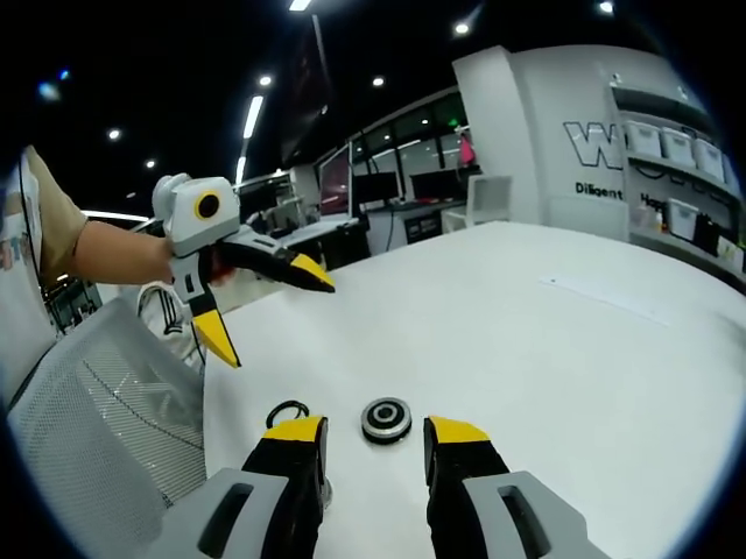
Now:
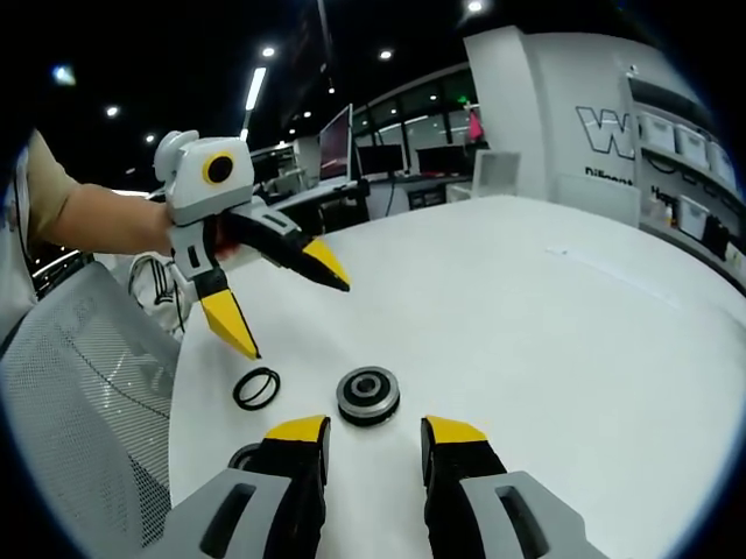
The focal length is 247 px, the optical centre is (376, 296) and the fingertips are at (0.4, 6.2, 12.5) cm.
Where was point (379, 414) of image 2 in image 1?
[394, 435]
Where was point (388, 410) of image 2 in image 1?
[402, 432]
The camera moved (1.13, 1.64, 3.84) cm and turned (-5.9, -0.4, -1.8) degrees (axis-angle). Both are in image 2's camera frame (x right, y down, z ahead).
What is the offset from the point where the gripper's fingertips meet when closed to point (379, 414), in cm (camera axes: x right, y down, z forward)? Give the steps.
Same point in image 1: (394, 435)
Lens distortion: too large to triangulate
Depth by eye ~ 14.0 cm
Right of the camera ~ 0.2 cm
Down from the camera ~ 7.3 cm
Offset = (right, down, depth) - fingertips = (0.2, 7.3, 14.0) - (0.4, 6.2, 12.5) = (-0.2, 1.1, 1.5) cm
Between the fingers? maybe
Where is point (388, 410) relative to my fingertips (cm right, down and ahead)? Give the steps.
Same point in image 1: (402, 432)
Lens distortion: too large to triangulate
Depth by eye ~ 14.2 cm
Right of the camera ~ 0.7 cm
Down from the camera ~ 7.1 cm
Offset = (right, down, depth) - fingertips = (0.7, 7.1, 14.2) - (0.4, 6.2, 12.5) = (0.3, 0.9, 1.7) cm
Between the fingers? no
